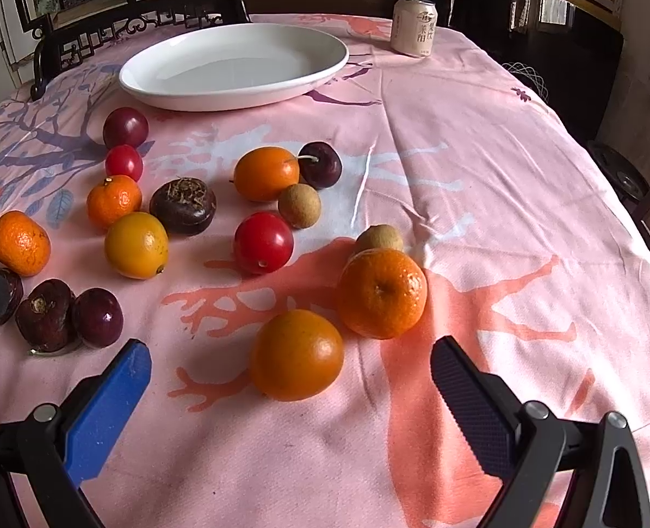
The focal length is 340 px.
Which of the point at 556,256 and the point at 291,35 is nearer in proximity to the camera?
the point at 556,256

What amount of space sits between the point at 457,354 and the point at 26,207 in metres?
0.312

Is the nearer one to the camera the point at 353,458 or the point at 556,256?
the point at 353,458

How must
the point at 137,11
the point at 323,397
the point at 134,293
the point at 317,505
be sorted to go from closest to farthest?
the point at 317,505, the point at 323,397, the point at 134,293, the point at 137,11

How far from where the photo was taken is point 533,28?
1.589 m

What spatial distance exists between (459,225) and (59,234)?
0.902 ft

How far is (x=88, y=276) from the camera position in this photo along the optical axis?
0.538ft

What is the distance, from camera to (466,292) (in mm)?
175

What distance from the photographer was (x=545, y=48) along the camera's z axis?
4.808 feet

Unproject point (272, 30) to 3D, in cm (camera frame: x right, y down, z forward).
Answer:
(-6.6, -32.2, 37.8)

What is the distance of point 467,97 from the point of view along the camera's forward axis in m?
0.326

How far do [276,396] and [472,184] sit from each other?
20.3 cm

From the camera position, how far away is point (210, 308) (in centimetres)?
16.2

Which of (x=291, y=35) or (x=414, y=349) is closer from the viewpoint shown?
(x=414, y=349)

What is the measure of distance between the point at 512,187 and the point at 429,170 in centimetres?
7.2

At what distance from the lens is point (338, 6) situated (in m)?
0.916

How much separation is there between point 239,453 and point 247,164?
158 mm

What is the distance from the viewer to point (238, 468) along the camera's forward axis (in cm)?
11.6

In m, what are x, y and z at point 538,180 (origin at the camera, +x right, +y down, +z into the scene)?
(0.190, -0.069, 0.244)

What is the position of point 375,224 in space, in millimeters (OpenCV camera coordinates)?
(31, -24, 203)

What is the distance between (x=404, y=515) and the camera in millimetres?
108

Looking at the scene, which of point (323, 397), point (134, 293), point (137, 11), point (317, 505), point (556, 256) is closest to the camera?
point (317, 505)

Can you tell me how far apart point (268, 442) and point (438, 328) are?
3.79 inches
